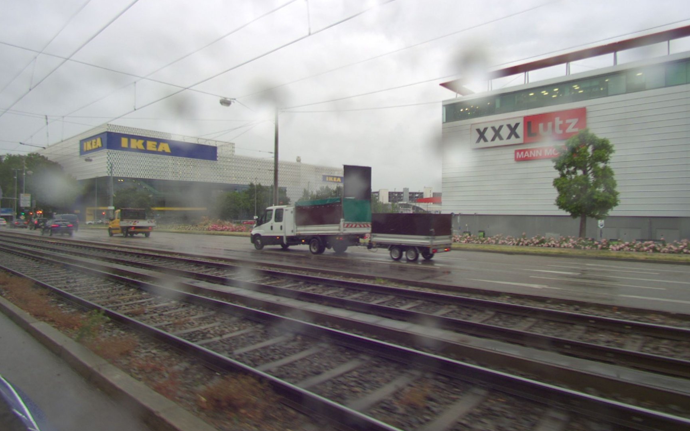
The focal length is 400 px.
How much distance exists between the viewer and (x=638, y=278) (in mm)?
10308

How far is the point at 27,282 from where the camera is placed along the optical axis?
9.08 metres

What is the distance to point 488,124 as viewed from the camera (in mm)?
69891

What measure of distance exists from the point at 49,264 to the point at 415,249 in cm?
1348

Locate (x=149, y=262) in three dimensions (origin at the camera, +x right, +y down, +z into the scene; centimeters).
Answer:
(-717, 165, 1459)

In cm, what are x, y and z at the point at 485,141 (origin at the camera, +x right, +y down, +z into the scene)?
(2465, -1260, 7030)

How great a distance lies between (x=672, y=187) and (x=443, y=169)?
3397 centimetres

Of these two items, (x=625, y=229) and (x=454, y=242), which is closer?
(x=454, y=242)

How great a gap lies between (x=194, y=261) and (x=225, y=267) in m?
2.03

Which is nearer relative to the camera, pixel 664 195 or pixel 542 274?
pixel 542 274

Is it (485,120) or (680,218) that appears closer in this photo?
(680,218)

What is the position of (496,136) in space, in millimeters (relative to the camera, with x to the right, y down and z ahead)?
(26119, -13171, 68926)

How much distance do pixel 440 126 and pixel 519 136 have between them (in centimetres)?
1526

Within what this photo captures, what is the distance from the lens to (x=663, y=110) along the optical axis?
2138 inches

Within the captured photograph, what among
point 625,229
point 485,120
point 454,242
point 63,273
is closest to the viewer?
point 63,273

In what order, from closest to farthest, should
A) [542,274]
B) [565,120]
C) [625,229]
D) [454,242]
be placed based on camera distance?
[542,274], [454,242], [625,229], [565,120]

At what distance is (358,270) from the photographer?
1716cm

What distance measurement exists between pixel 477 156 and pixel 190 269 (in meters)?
67.1

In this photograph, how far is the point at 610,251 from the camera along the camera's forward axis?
17.7m

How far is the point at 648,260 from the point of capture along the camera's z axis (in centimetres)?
1569

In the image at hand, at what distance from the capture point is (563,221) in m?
62.9

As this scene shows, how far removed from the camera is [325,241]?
56.7ft

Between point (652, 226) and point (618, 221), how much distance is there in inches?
155
